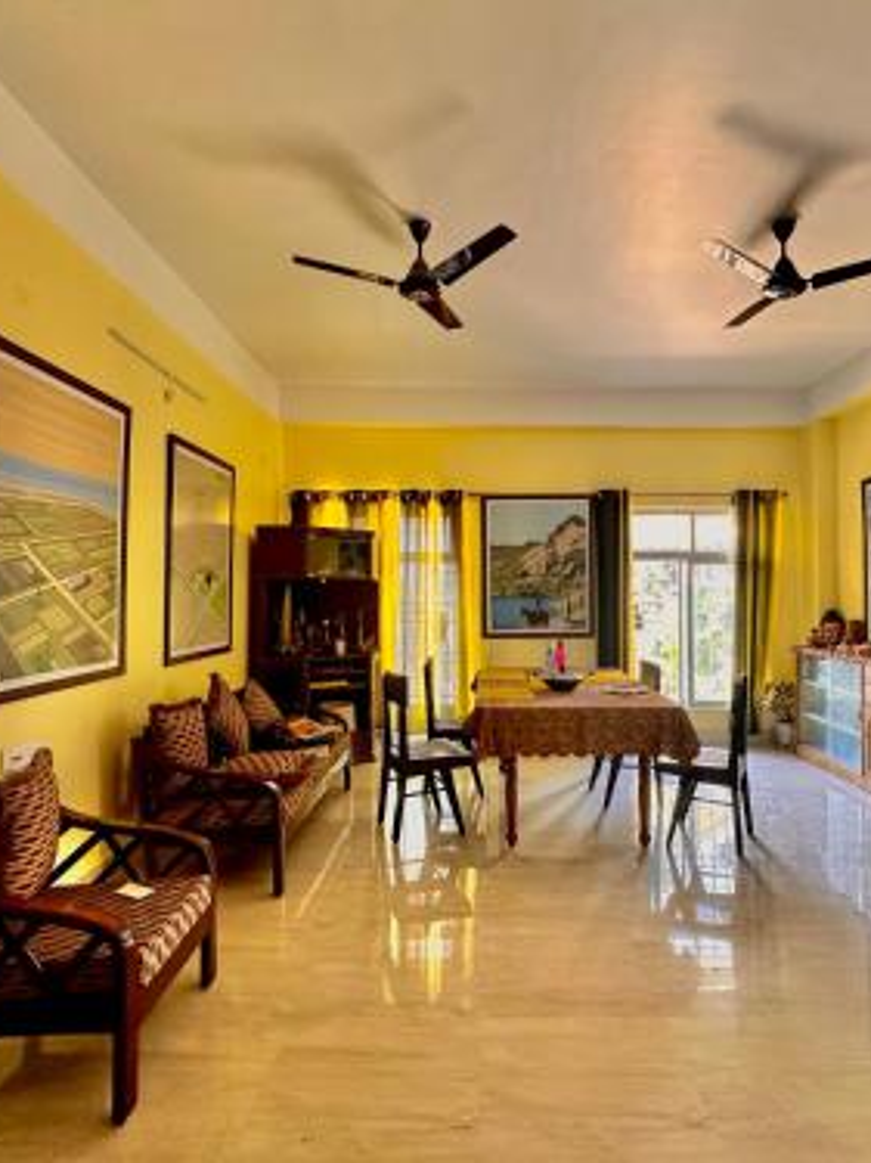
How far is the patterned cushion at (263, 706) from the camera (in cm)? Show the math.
Edge pixels: (247, 679), (279, 724)
Physical size: about 36.5 cm
Size in the image = sqrt((279 - 247)^2 + (724 - 679)^2) = 55 px
Focal length: about 780 px
Distance from the camera = focal length * physical size / size in the image = 780 * 36.5 / 55 = 517.6 cm
